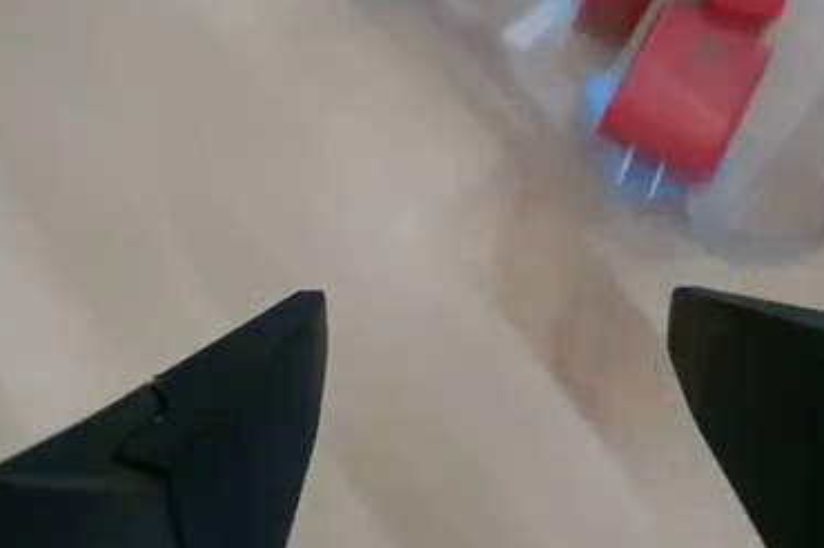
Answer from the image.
The red plug-shaped block near [673, 114] is approximately 1.7 inches in width.
